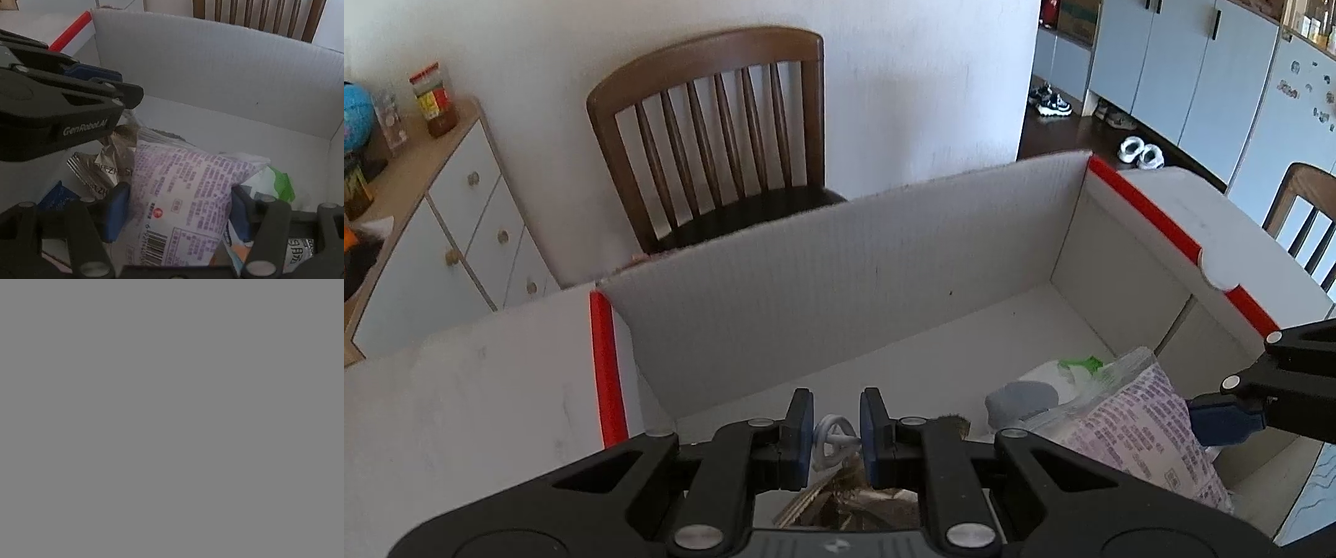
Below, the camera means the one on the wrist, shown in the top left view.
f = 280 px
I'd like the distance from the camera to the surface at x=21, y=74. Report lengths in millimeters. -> The camera is 114 mm from the surface at x=21, y=74.
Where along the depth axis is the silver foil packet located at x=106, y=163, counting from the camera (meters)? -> Around 0.228 m.
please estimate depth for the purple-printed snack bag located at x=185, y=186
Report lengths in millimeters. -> 121 mm.
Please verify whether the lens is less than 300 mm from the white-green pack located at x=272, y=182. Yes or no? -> yes
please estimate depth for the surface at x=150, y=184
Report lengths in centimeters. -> Roughly 12.6 cm.
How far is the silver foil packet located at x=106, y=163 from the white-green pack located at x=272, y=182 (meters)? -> The distance is about 0.132 m.
